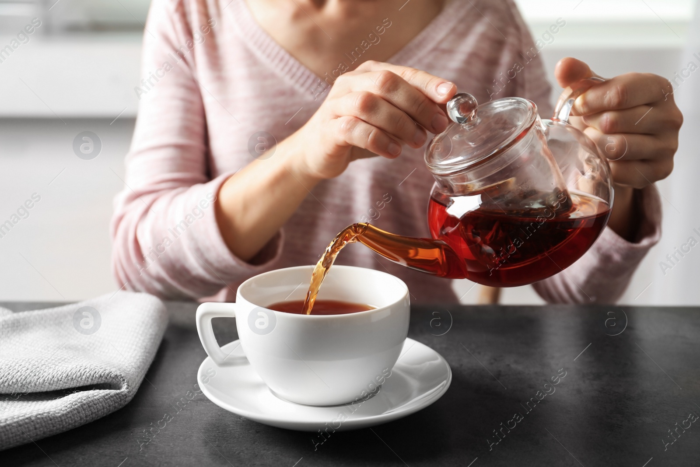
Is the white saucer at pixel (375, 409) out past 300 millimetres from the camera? Yes
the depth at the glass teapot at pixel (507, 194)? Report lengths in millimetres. 521
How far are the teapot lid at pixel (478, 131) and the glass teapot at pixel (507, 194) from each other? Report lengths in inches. 1.6
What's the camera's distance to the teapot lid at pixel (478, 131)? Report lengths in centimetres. 52.2
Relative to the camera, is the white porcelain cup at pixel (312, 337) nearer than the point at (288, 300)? Yes
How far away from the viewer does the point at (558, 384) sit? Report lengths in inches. 22.4
